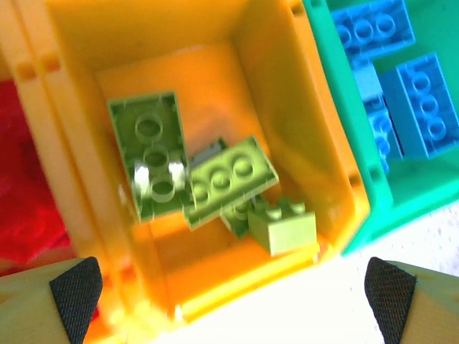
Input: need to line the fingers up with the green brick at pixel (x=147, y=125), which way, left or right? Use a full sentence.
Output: Aligning the TCP with the green brick at pixel (x=147, y=125) requires a shift to the left.
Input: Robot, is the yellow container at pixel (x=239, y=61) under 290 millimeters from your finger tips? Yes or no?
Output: yes
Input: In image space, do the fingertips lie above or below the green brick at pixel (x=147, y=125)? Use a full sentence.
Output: The fingertips appear below the green brick at pixel (x=147, y=125) in the picture.
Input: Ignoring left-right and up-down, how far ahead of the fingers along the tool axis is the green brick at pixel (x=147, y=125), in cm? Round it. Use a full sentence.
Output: The green brick at pixel (x=147, y=125) lies ahead of the gripper tips, along the gripper axis, by 6 centimeters.
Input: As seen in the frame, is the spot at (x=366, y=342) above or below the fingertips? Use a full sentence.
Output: In the frame, the spot at (x=366, y=342) is below the fingertips.
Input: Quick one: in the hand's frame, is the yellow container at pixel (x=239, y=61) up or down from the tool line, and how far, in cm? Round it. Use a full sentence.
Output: For the arm to point straight at the yellow container at pixel (x=239, y=61), its up/down shift in the gripper frame is 5 centimeters up.
